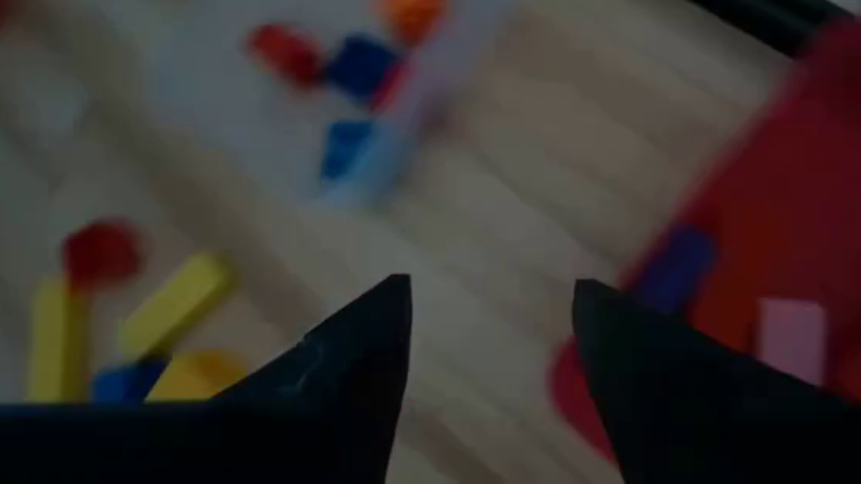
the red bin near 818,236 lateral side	right
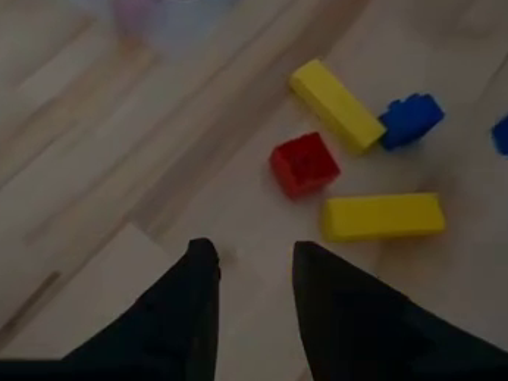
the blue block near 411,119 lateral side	right
